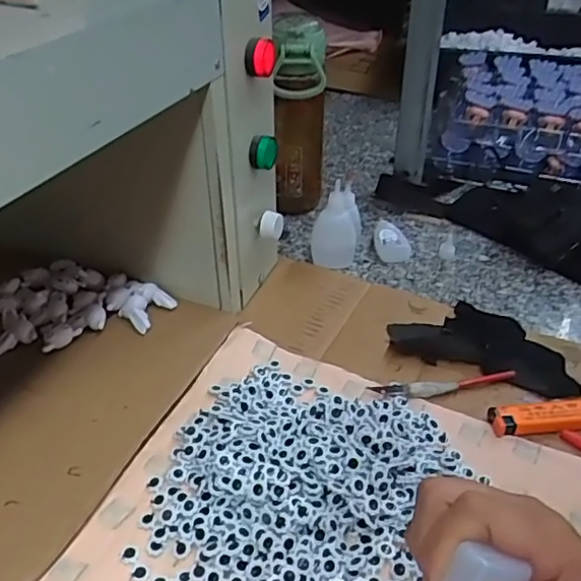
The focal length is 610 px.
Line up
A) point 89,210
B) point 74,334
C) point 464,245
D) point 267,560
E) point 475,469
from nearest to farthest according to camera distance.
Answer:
point 267,560 < point 475,469 < point 74,334 < point 89,210 < point 464,245

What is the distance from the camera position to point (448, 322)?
53.2cm

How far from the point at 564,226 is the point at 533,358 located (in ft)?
0.56

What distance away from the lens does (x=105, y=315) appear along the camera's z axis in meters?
0.52

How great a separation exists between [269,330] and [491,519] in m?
0.32

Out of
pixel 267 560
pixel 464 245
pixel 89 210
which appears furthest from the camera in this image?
pixel 464 245

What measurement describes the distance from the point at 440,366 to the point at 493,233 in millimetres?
216

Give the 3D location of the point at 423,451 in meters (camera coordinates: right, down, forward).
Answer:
(0.093, 0.113, 0.429)

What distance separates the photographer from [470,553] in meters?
0.22

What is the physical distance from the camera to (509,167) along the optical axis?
73.4cm

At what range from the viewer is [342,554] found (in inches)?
14.39

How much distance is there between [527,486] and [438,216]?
1.152 feet

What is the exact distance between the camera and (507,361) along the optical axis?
1.617 feet

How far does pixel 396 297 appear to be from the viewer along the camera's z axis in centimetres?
58.2

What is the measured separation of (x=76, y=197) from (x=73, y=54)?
27.8 cm

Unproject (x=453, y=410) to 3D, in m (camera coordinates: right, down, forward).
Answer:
(0.125, 0.092, 0.468)

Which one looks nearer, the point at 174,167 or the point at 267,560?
the point at 267,560

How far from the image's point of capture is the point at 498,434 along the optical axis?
17.67 inches

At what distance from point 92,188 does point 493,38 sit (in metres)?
0.74

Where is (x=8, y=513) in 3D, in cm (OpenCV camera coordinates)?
(-17.6, 14.0, 38.3)

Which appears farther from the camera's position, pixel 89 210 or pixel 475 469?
pixel 89 210

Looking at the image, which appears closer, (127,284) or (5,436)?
(5,436)

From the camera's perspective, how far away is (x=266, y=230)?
543mm
